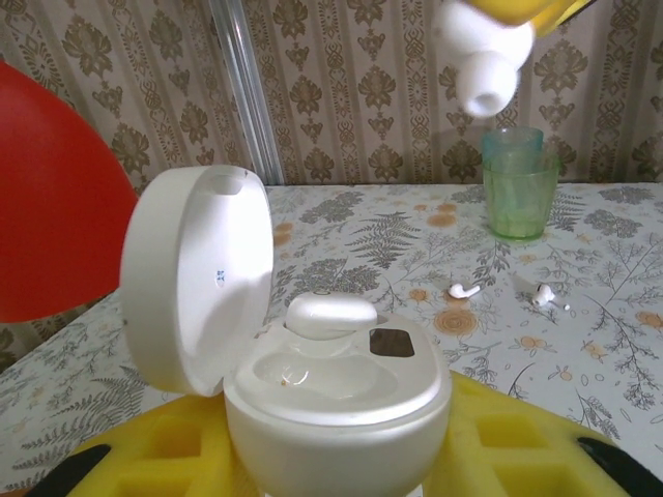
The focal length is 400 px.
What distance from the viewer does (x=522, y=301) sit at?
0.392 metres

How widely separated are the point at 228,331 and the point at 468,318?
34.1 centimetres

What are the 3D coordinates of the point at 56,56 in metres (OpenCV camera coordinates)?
(-0.337, -0.233, 0.483)

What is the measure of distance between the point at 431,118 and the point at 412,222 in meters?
0.222

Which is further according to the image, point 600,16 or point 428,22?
point 428,22

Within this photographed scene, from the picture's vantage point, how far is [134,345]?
55mm

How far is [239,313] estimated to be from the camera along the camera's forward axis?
8.8 centimetres

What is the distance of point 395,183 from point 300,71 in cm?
27.1

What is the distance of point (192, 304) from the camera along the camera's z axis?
71 mm

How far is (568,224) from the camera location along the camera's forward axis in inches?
19.71

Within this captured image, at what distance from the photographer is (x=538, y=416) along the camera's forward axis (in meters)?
0.067

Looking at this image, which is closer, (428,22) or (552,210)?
(552,210)

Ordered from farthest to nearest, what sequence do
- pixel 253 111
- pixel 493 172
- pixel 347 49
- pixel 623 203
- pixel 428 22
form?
pixel 253 111
pixel 347 49
pixel 428 22
pixel 623 203
pixel 493 172

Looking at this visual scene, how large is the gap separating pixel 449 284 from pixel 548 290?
97 mm

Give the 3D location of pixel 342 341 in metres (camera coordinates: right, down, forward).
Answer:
(0.001, 0.019, 0.082)

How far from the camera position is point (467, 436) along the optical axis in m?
0.061

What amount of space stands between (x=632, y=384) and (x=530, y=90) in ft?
1.543

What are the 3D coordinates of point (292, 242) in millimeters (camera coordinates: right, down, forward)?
(-61, -9, 586)

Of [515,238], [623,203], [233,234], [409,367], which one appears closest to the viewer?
[409,367]

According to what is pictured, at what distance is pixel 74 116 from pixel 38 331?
40.5cm

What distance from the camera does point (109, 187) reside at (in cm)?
19.1

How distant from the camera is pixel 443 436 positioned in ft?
0.204

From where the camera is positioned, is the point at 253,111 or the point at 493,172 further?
the point at 253,111
